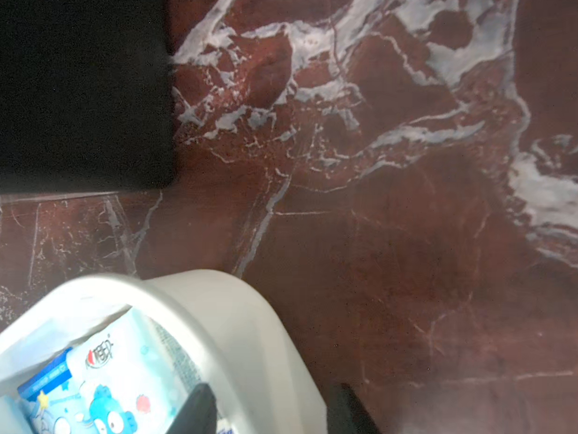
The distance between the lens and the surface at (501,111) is 112mm.
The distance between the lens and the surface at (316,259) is 137mm.
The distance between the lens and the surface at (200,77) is 150mm.
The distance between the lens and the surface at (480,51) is 113mm.
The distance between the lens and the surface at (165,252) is 163mm.
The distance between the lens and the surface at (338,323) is 135mm.
